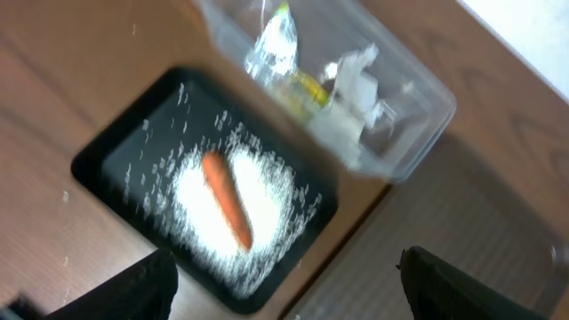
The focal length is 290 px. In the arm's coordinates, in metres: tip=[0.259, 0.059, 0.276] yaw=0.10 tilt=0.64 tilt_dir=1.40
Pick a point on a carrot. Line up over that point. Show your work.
Carrot: pixel (214, 165)
Going straight down, the gripper lands at: (241, 221)
Offset right in the image ≈ -0.035 m
Offset up in the image ≈ 0.068 m
Image right, in the arm's axes = (cos(yaw), sin(yaw)) = (cos(0.10), sin(0.10)) = (0.995, 0.100)
Image up, in the arm's axes = (-sin(yaw), cos(yaw)) = (-0.100, 0.995)
Move = offset right · image right + offset up · image up = -0.035 · (0.995, 0.100) + 0.068 · (-0.100, 0.995) = (-0.042, 0.064) m
Goal = tip + move = (0.259, 0.059) + (-0.042, 0.064) = (0.217, 0.123) m
Distance to move = √((-0.042)² + 0.064²) = 0.077 m
Lined up before the move (within 0.02 m)? 0.077 ≥ 0.02, so no
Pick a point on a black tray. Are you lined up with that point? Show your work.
Black tray: pixel (109, 154)
Going straight down, the gripper lands at: (241, 221)
Offset right in the image ≈ -0.164 m
Offset up in the image ≈ 0.080 m
Image right, in the arm's axes = (cos(yaw), sin(yaw)) = (cos(0.10), sin(0.10)) = (0.995, 0.100)
Image up, in the arm's axes = (-sin(yaw), cos(yaw)) = (-0.100, 0.995)
Move = offset right · image right + offset up · image up = -0.164 · (0.995, 0.100) + 0.080 · (-0.100, 0.995) = (-0.171, 0.063) m
Goal = tip + move = (0.259, 0.059) + (-0.171, 0.063) = (0.088, 0.122) m
Distance to move = √((-0.171)² + 0.063²) = 0.182 m
Lined up (within 0.02 m)? 0.182 ≥ 0.02, so no
